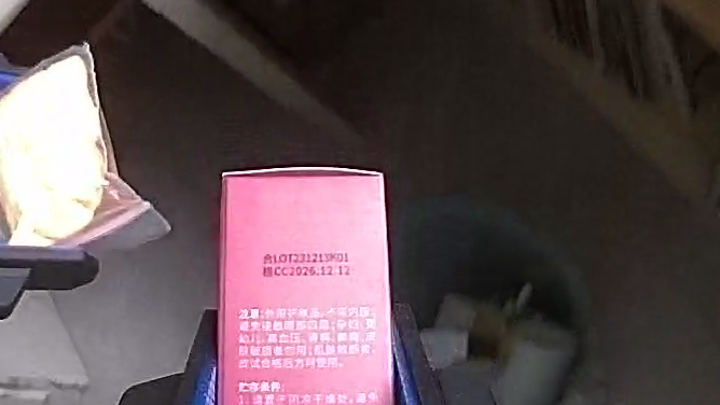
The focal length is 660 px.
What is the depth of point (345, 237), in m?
0.11
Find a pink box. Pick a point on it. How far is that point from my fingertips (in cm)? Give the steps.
Where the fingertips would meet: pixel (310, 349), depth ≈ 12.9 cm
Pink box: pixel (305, 299), depth ≈ 10.3 cm
Forward = object depth − fingertip depth = 10.3 − 12.9 = -2.6 cm
Right of the fingertips ≈ -0.1 cm
Down from the fingertips ≈ -1.6 cm
Straight-line distance = √(forward² + right² + down²) = √((-2.6)² + (-0.1)² + (-1.6)²) = 3.1 cm
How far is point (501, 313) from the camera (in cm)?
66.6
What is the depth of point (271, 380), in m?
0.10
